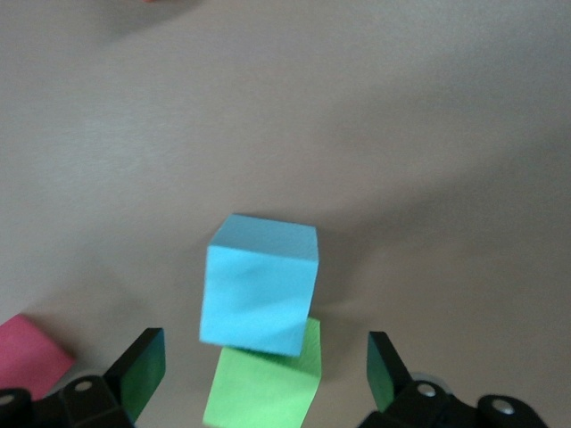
Input: Quick check: the light blue block located at x=262, y=262 wider than 4 centimetres?
Output: Yes.
Input: What's the distance to the light blue block located at x=262, y=262 from the camera position (cm)?
Output: It's 18.2 centimetres away.
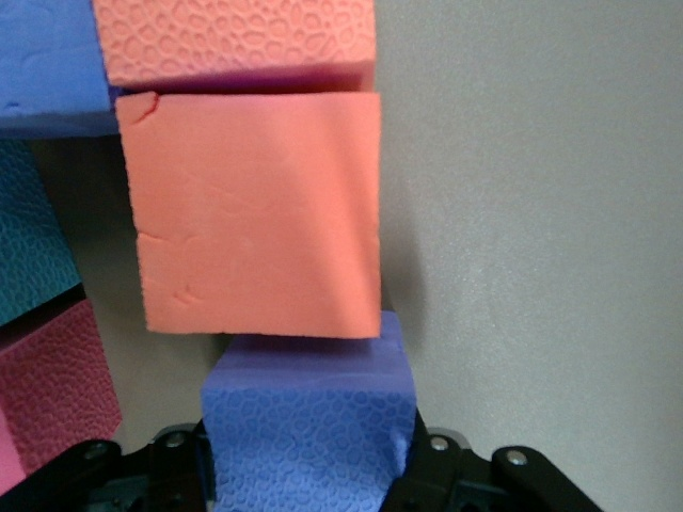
Input: Quick check: the orange block located at x=254, y=189 wider than 3.2 centimetres?
Output: Yes.
Input: What's the distance to the orange block located at x=254, y=189 from the camera position (cm)?
Output: It's 10.0 centimetres away.
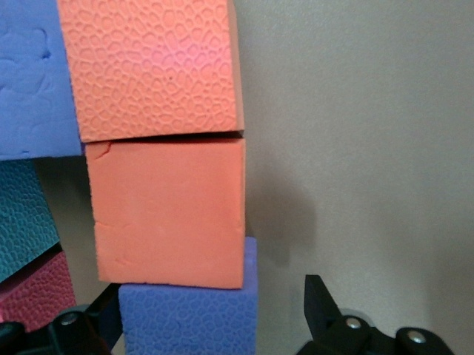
Input: What's the distance to the orange block located at x=168, y=196 from the camera position (cm)?
Output: It's 11.4 centimetres away.
